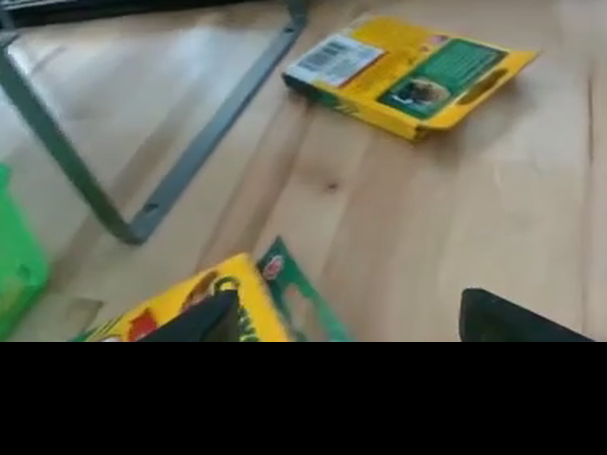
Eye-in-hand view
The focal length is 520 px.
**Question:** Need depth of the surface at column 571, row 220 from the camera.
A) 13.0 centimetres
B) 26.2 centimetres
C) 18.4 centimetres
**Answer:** C

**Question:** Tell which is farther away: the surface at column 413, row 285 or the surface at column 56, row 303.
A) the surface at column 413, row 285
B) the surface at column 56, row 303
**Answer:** B

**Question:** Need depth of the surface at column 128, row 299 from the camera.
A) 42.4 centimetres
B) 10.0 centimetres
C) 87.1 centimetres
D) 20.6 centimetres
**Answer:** D

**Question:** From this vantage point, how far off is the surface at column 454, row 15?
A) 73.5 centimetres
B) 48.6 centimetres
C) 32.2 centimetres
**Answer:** C

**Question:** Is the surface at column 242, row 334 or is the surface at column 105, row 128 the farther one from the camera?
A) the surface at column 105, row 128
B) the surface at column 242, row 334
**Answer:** A

